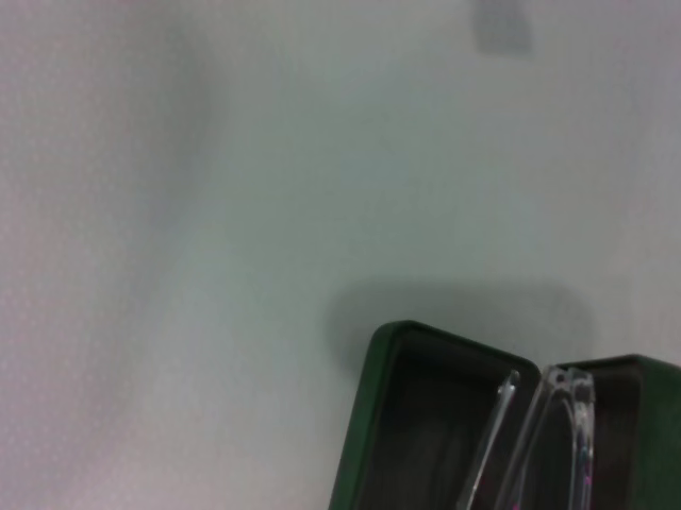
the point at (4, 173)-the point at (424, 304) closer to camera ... the point at (4, 173)
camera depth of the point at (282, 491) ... 226 millimeters
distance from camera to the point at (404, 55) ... 262 millimeters
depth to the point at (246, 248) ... 234 millimeters
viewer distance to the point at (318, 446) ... 232 millimeters
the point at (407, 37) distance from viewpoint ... 263 millimeters
